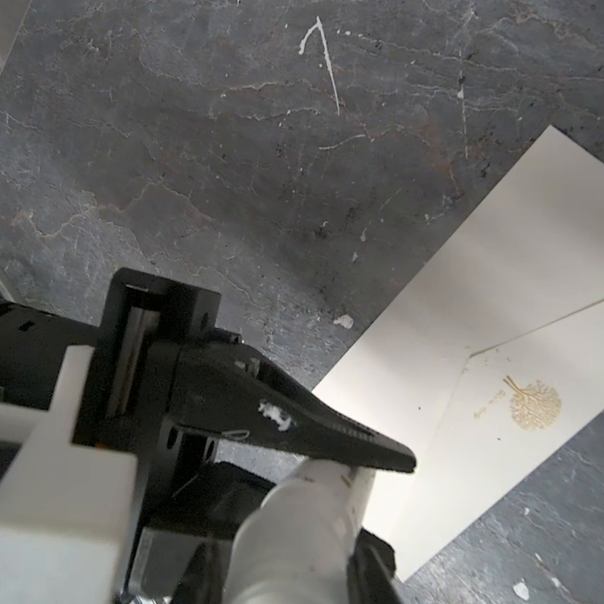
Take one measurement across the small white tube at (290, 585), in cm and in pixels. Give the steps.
Real span ~ 2.1 cm
Opposite edges: (226, 578), (347, 593)
Span in the image = sqrt((347 - 226)**2 + (593 - 578)**2) = 122 px
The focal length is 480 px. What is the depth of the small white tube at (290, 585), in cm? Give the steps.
Distance = focal length * real span / span in the image = 480 * 2.1 / 122 = 8.3 cm
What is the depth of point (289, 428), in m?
0.140
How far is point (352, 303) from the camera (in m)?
0.298
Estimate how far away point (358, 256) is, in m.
0.299
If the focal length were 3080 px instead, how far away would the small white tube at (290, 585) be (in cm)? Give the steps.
Distance = focal length * real span / span in the image = 3080 * 2.1 / 122 = 53.0 cm
